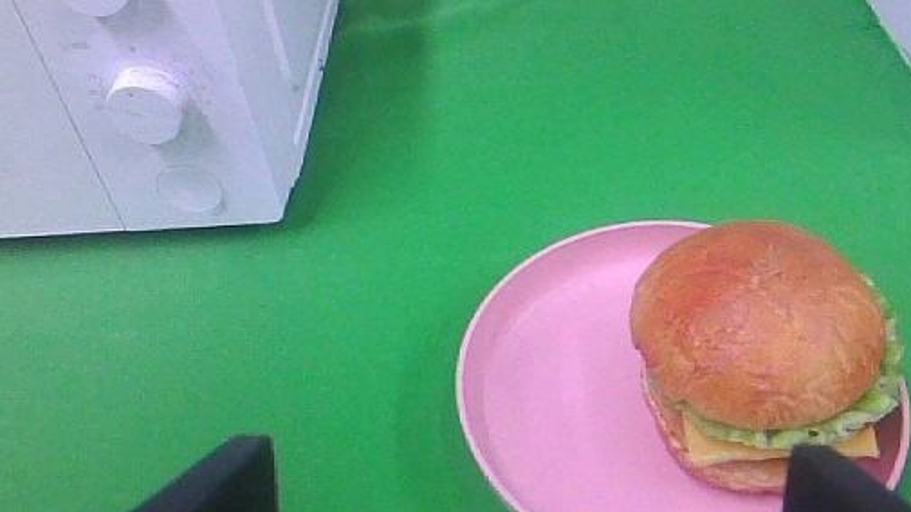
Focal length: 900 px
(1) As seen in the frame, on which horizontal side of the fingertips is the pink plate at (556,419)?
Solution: right
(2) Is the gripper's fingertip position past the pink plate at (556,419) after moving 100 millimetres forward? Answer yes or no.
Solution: no
